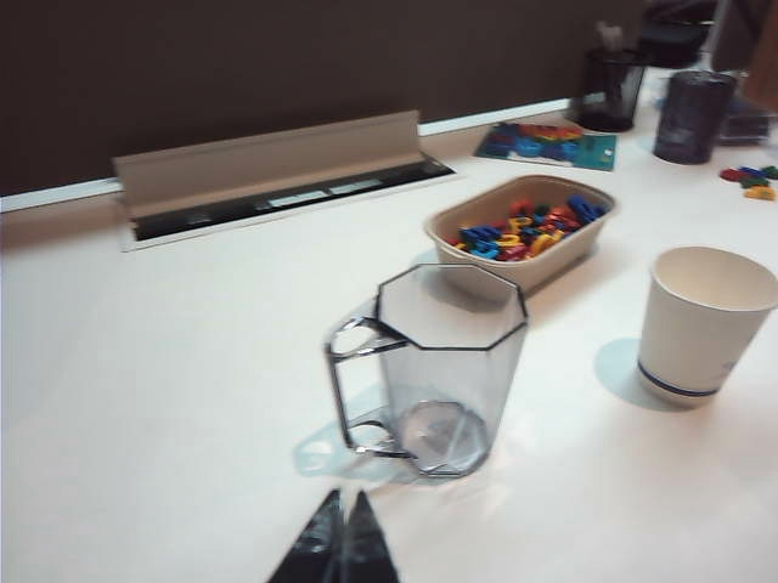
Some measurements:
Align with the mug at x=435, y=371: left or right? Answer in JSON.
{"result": "right"}
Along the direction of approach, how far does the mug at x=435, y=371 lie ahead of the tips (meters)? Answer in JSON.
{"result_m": 0.149}
